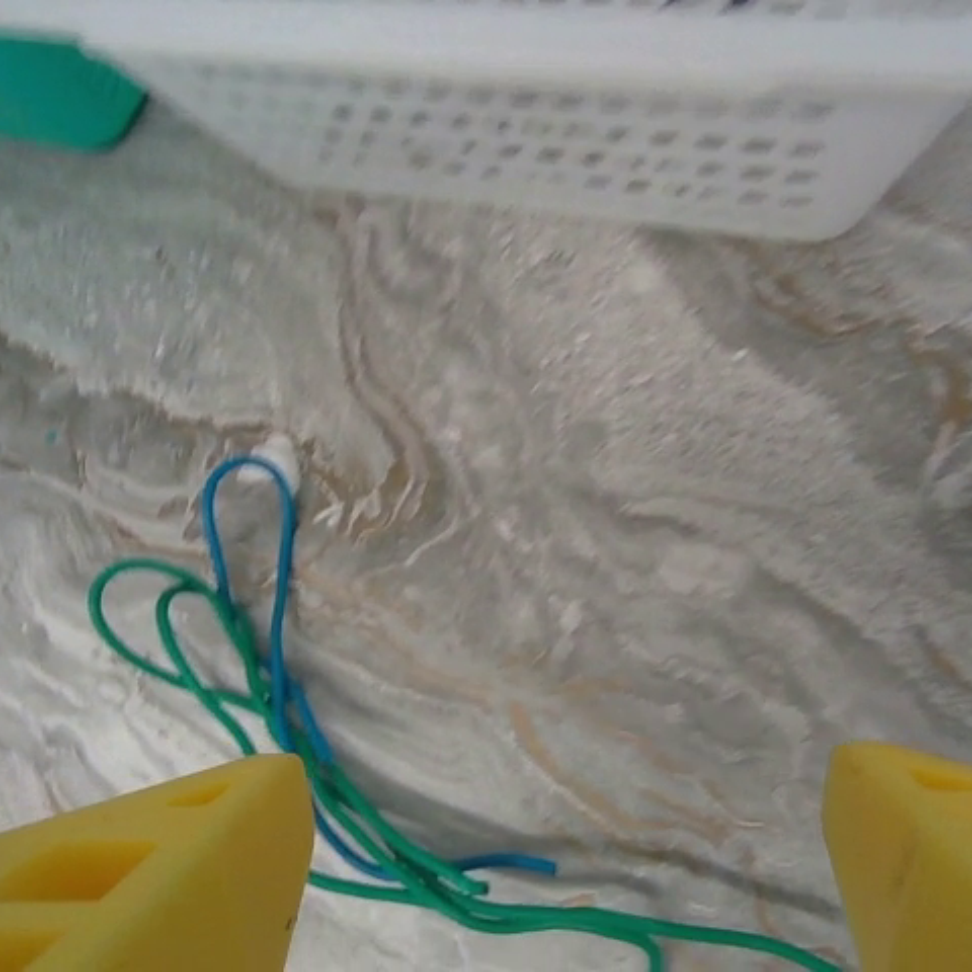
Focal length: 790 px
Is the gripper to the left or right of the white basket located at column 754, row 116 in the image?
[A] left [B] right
[A] left
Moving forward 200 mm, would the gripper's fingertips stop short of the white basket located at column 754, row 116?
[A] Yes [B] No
[B] No
